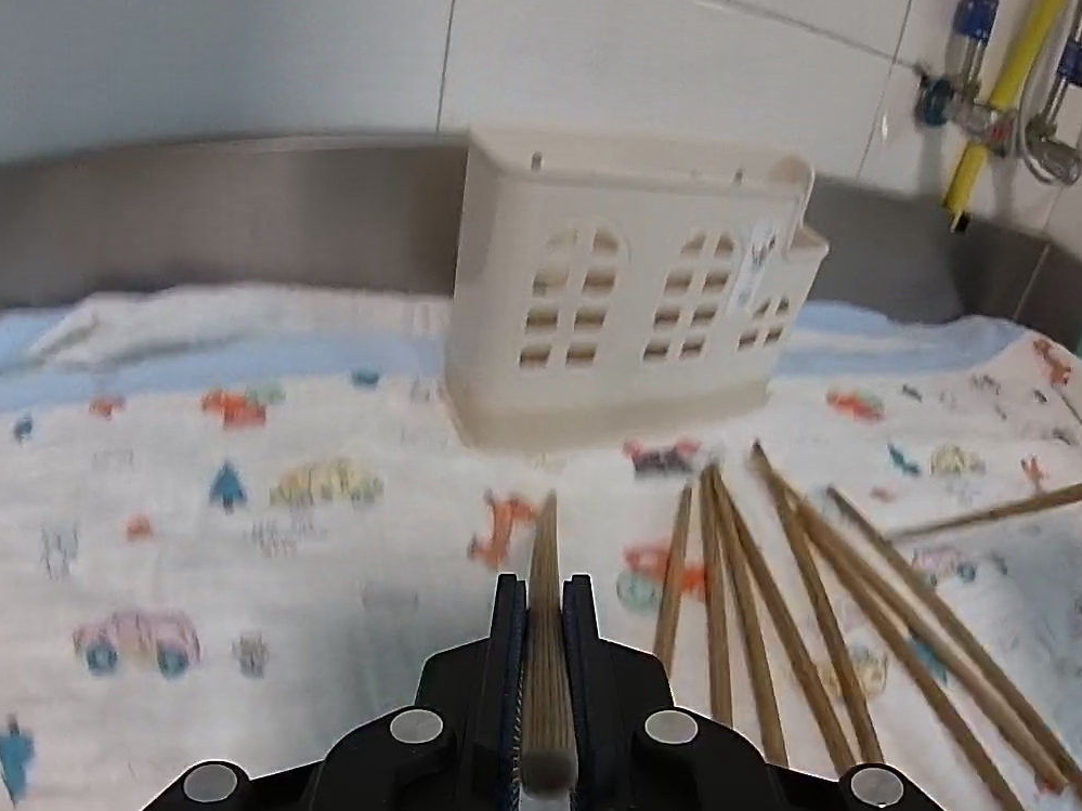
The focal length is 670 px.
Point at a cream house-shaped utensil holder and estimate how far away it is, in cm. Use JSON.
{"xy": [633, 280], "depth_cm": 28.2}
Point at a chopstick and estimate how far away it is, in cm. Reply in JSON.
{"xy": [1047, 500], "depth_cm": 36.8}
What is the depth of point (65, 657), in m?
0.19
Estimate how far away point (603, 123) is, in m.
0.39
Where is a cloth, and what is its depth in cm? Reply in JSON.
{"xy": [66, 574], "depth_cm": 21.7}
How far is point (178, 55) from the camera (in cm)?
28.1
